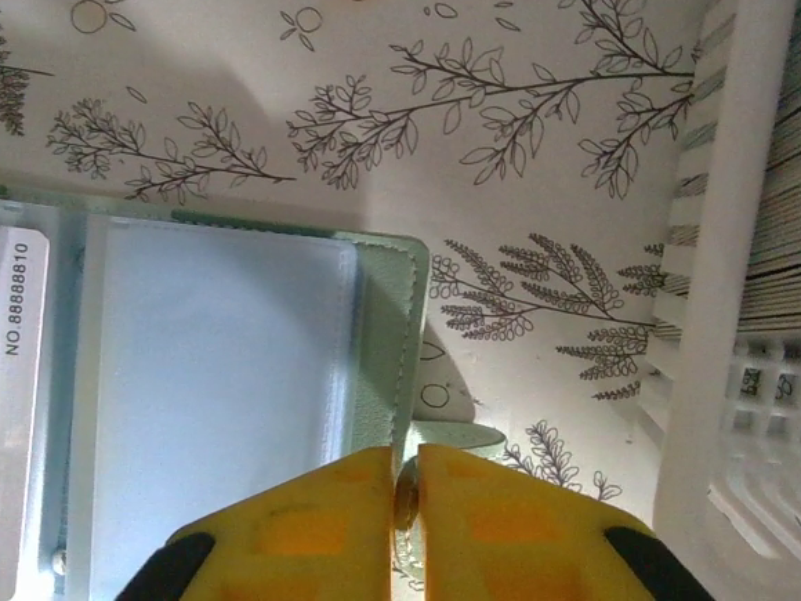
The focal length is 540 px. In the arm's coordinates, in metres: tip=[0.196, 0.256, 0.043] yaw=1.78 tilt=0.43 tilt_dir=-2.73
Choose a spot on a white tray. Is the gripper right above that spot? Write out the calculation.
White tray: pixel (728, 283)
Where the gripper would land: (416, 431)
Gap right in the image ≈ 0.049 m
Gap up in the image ≈ 0.033 m
Image right, in the arm's axes = (cos(yaw), sin(yaw)) = (cos(1.78), sin(1.78)) = (-0.208, 0.978)
Image up, in the arm's axes = (-sin(yaw), cos(yaw)) = (-0.978, -0.208)
Move = gap right * image right + gap up * image up = 0.049 * (-0.208, 0.978) + 0.033 * (-0.978, -0.208) = (-0.042, 0.041) m
New position = tip + move = (0.196, 0.256) + (-0.042, 0.041) = (0.154, 0.297) m
Length of the move = sqrt((-0.042)^2 + 0.041^2) = 0.059 m
Lined up (within 0.02 m)? 0.059 >= 0.02, so no
